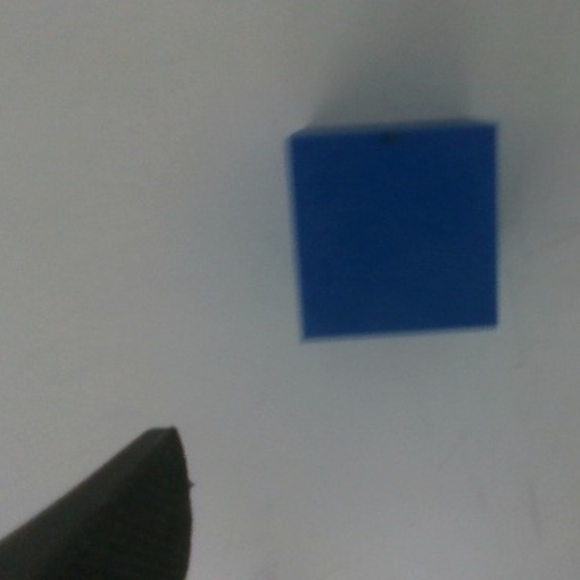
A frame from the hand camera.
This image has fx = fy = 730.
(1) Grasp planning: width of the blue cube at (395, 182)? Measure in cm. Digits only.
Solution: 4.8
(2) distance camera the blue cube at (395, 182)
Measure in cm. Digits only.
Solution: 17.3
